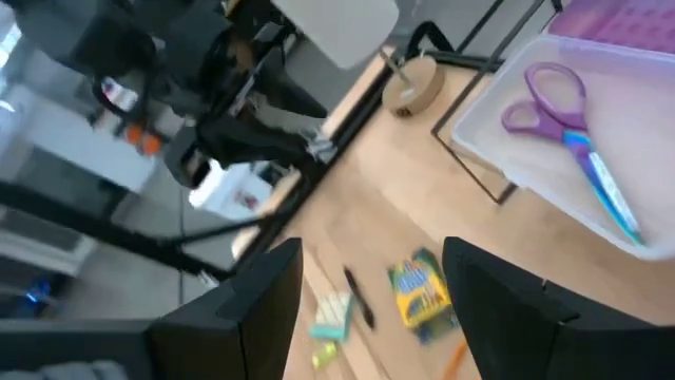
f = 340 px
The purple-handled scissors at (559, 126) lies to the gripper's right.
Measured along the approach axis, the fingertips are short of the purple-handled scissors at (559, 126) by 8.3 inches.
